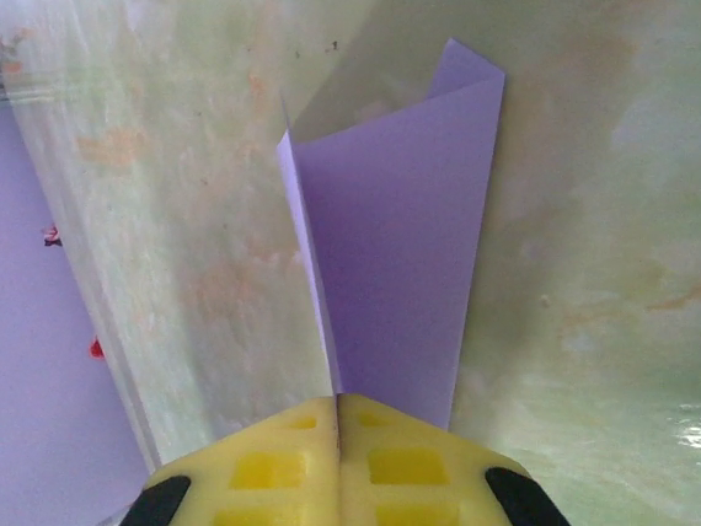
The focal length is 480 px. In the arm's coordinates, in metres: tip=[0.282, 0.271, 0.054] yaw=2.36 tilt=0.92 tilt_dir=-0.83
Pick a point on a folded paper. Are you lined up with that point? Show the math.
Folded paper: at (403, 268)
Spot straight below the gripper: (470, 339)
Error right in the picture ~ -0.018 m
Error up in the picture ~ 0.014 m
Picture right, in the arm's axes = (cos(yaw), sin(yaw)) = (cos(2.36), sin(2.36)) = (-0.710, 0.704)
Picture up, in the arm's axes = (-sin(yaw), cos(yaw)) = (-0.704, -0.710)
Move = error right * picture right + error up * picture up = -0.018 * (-0.710, 0.704) + 0.014 * (-0.704, -0.710) = (0.003, -0.023) m
Target = tip + move = (0.282, 0.271) + (0.003, -0.023) = (0.285, 0.248) m
Distance to move = sqrt(0.003**2 + (-0.023)**2) = 0.023 m
Lined up (within 0.02 m)? 0.023 >= 0.02, so no
